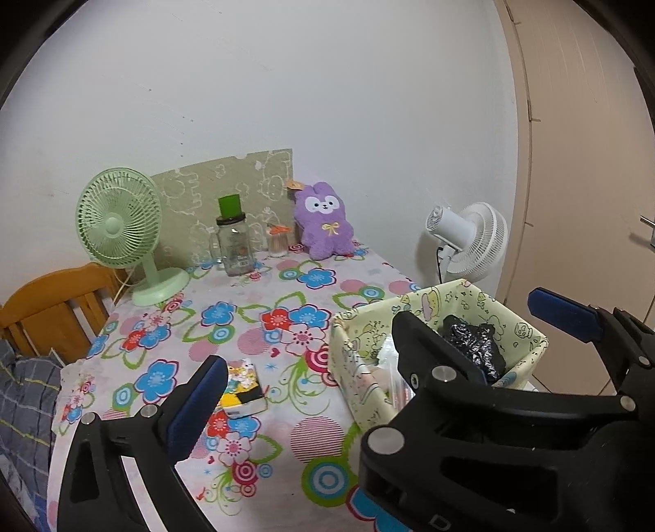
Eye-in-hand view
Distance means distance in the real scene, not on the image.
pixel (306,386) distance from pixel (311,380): 1.1 cm.
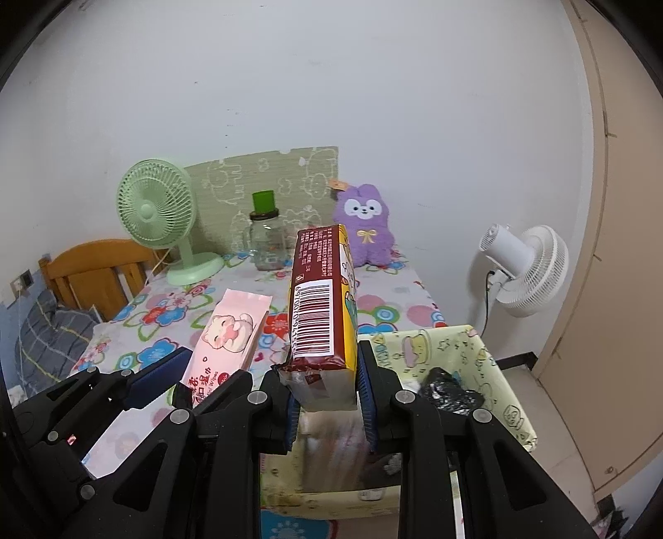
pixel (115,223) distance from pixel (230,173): 48.6 cm.
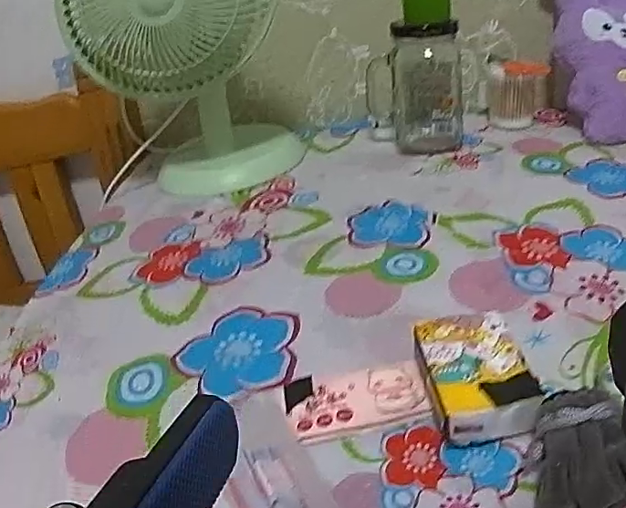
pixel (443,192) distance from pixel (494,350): 25.1 cm.
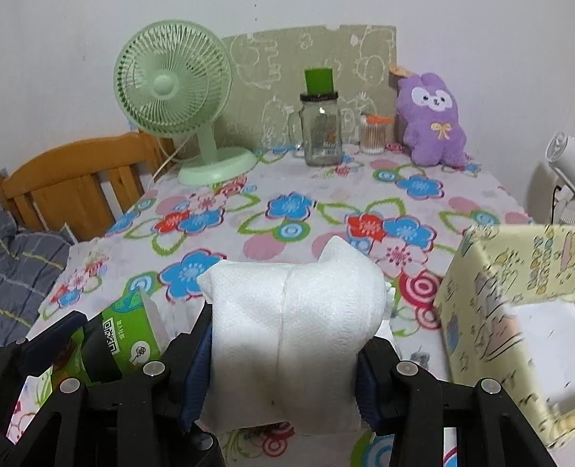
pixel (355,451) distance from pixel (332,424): 11.1 cm.
